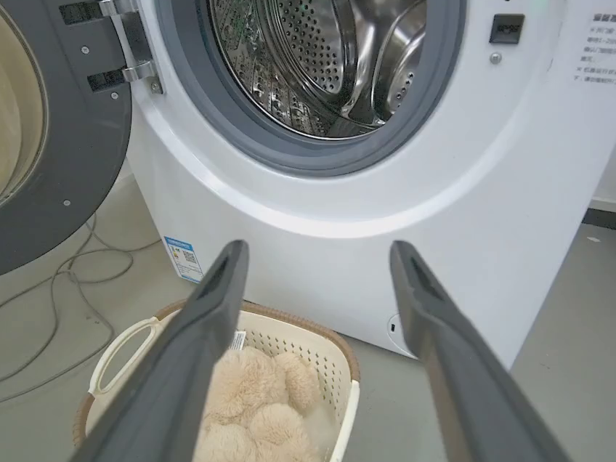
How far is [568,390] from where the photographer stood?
519 mm

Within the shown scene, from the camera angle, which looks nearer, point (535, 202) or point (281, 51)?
point (535, 202)

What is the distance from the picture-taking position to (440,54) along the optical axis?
11.99 inches

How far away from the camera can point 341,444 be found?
0.333 m

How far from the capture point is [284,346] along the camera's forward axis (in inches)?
20.08

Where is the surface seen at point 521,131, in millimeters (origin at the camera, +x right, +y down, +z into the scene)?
(182, -85, 298)

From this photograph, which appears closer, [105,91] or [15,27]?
[15,27]

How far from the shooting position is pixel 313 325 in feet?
1.516

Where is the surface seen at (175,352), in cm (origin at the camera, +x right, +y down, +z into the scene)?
(-2.7, 2.5, 7.3)

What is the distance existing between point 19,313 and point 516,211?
3.048ft

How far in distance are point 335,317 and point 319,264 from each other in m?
0.111

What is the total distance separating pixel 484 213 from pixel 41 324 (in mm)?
831

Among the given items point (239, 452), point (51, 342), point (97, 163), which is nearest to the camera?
point (239, 452)

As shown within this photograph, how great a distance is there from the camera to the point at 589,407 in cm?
49.7

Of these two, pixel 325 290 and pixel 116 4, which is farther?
pixel 325 290

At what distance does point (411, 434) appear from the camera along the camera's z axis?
494mm

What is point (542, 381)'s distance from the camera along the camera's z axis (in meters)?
0.534

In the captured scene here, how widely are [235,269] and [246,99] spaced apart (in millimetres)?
476

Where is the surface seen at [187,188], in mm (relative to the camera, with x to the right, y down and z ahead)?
(-183, -65, 546)

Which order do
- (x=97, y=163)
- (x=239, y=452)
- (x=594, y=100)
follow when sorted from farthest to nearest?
(x=97, y=163) > (x=239, y=452) > (x=594, y=100)

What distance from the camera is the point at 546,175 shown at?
1.007 ft

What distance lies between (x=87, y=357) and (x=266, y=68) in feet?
2.136

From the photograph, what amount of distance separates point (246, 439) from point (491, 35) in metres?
0.464
